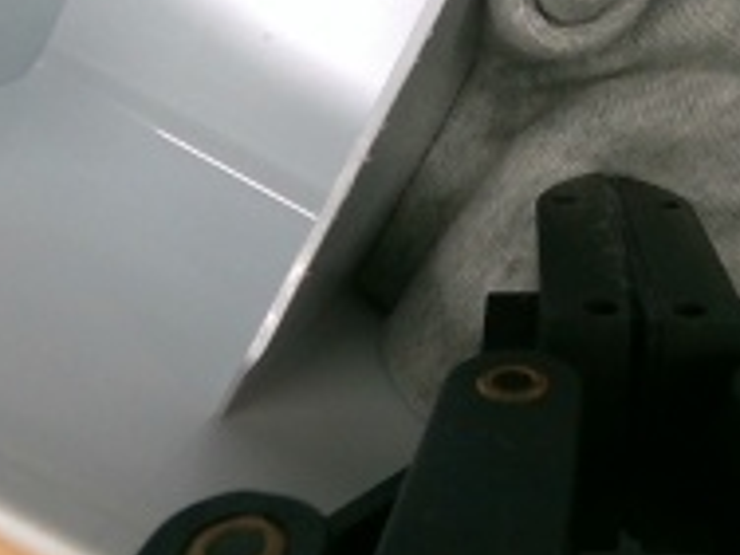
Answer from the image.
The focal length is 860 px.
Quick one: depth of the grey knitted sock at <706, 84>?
8.9 cm
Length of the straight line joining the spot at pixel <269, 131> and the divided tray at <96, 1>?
3.3 cm
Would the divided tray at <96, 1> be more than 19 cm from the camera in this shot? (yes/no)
No
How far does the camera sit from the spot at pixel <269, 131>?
13.8 cm
